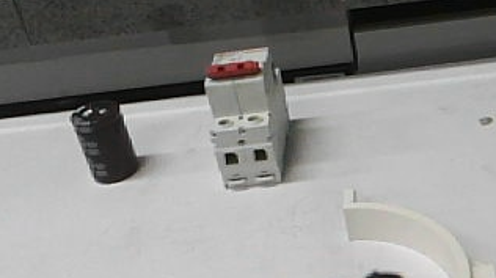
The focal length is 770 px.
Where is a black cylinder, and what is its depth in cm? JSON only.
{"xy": [99, 123], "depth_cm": 47.8}
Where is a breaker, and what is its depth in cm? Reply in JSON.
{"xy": [245, 95], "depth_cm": 45.6}
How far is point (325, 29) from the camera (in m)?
0.575
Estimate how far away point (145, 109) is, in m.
0.583
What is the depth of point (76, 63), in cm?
58.5
